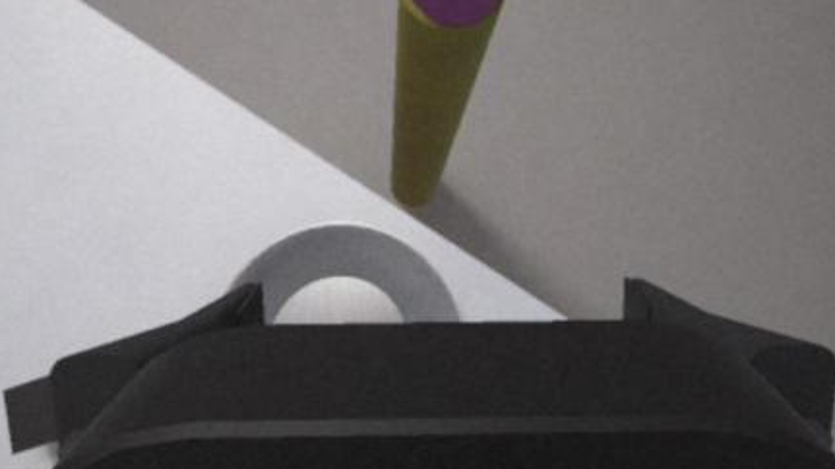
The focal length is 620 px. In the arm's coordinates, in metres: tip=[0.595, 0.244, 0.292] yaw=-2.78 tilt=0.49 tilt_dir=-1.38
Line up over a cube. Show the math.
Cube: pixel (30, 415)
Where the gripper would land: (406, 324)
Gap right in the image ≈ -0.230 m
Gap up in the image ≈ -0.052 m
Image right, in the arm's axes = (cos(yaw), sin(yaw)) = (cos(-2.78), sin(-2.78)) = (-0.935, -0.354)
Image up, in the arm's axes = (-sin(yaw), cos(yaw)) = (0.354, -0.935)
Move = gap right × image right + gap up × image up = -0.230 × (-0.935, -0.354) + (-0.052) × (0.354, -0.935) = (0.197, 0.130) m
Target = tip + move = (0.595, 0.244) + (0.197, 0.130) = (0.792, 0.374) m
Length of the move = √(0.197² + 0.130²) = 0.236 m
Lined up already (within 0.02 m)? 0.236 ≥ 0.02, so no
